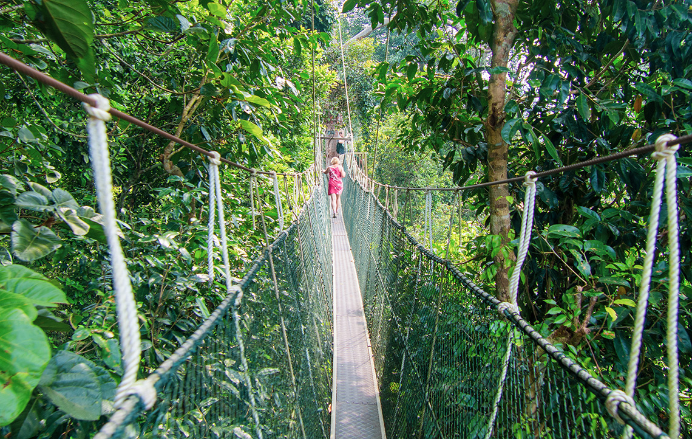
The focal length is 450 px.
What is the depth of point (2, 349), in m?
0.763
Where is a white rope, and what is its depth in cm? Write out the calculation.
Location: (114, 247)
Endpoints: (92, 94), (147, 402)
Size in the image = √((147 − 92)² + (402 − 94)²) = 313 px
True size ≈ 55.0 cm
Depth = focal length × true size ÷ size in the image = 450 × 55.0 ÷ 313 = 79.1 cm
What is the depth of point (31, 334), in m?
0.780
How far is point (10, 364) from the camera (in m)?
0.756
